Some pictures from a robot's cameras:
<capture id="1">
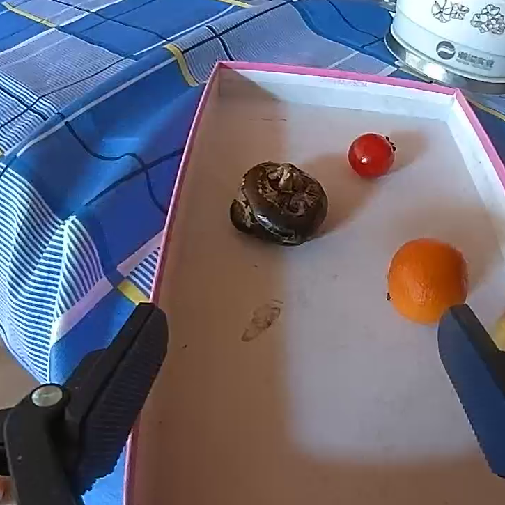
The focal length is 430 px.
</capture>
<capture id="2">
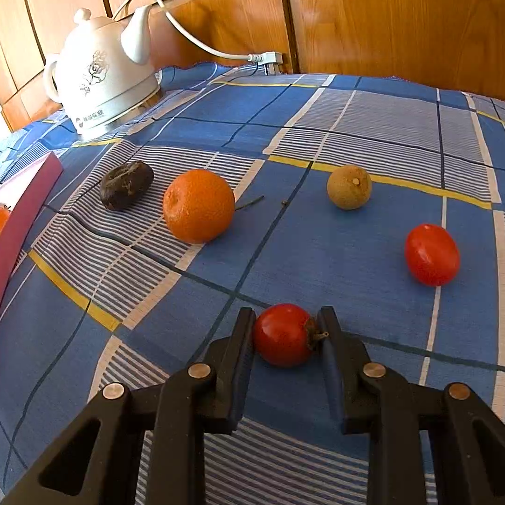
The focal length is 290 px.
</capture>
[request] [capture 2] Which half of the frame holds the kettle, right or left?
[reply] left
